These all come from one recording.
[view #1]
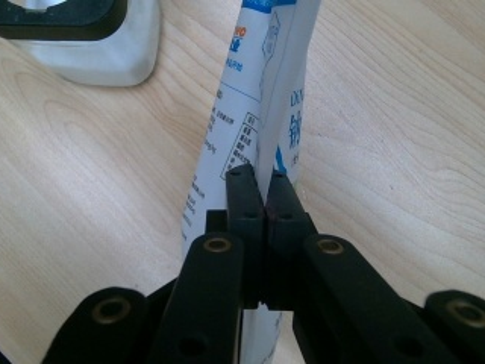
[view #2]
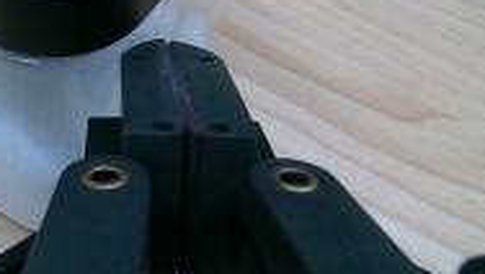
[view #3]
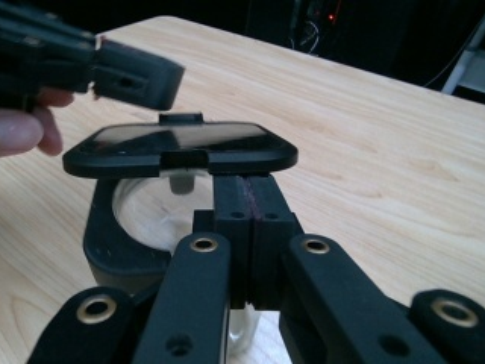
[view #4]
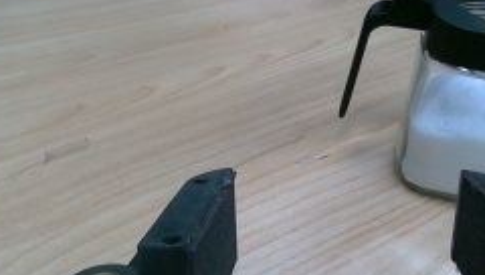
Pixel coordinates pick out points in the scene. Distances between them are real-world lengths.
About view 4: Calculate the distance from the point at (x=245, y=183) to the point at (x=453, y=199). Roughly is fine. ~4 inches
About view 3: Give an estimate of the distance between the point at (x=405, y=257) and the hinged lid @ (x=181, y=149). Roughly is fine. Around 7 inches, point to point.
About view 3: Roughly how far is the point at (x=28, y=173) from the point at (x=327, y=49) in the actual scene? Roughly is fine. It comes to 68 inches.
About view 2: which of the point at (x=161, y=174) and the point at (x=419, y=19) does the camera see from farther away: My answer is the point at (x=419, y=19).
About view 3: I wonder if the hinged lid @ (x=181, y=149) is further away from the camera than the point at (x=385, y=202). no
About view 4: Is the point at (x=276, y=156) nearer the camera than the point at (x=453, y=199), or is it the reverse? The nearer one is the point at (x=453, y=199).
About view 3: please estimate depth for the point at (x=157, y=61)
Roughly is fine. Close to 6 inches.
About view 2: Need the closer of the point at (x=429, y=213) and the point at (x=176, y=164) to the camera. The point at (x=176, y=164) is nearer.
